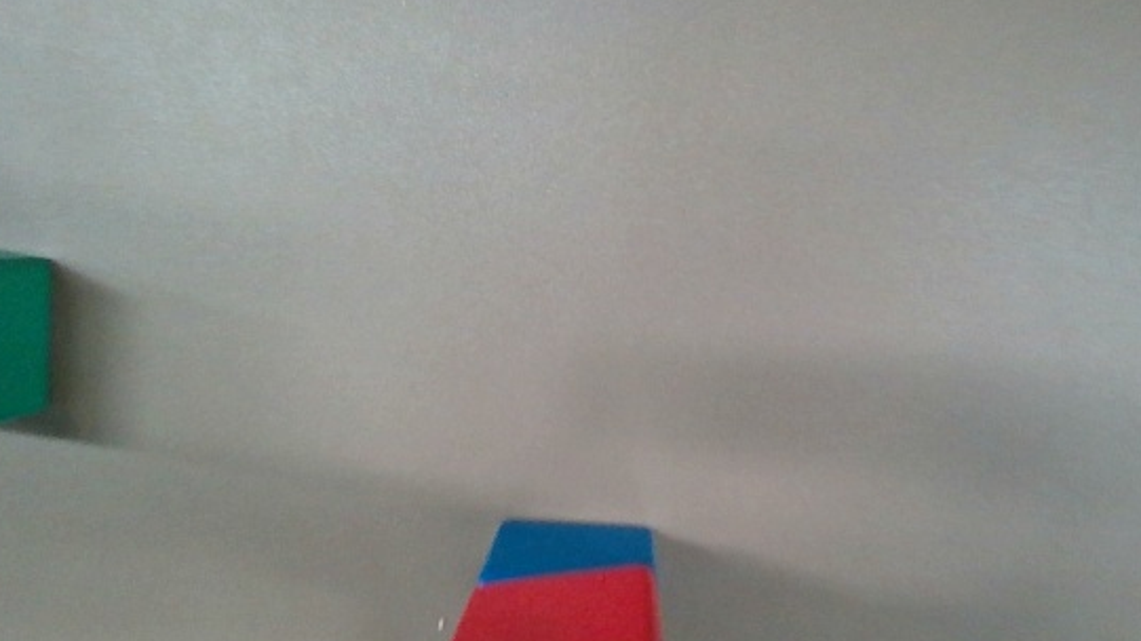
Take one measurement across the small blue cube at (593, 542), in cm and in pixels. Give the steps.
Actual span ≈ 5.1 cm
Edge pixels: (487, 553), (652, 536)
Span in pixels = √((652 - 487)² + (553 - 536)²) = 166 px
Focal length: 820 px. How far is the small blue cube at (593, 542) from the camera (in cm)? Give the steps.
Distance from the camera = focal length · actual span / span in pixels = 820 · 5.1 / 166 = 25.2 cm
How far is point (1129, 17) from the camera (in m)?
0.236
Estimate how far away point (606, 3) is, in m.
0.233
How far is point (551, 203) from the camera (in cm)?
24.4
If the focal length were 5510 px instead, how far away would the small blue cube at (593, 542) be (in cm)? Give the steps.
Distance from the camera = focal length · actual span / span in pixels = 5510 · 5.1 / 166 = 169.3 cm
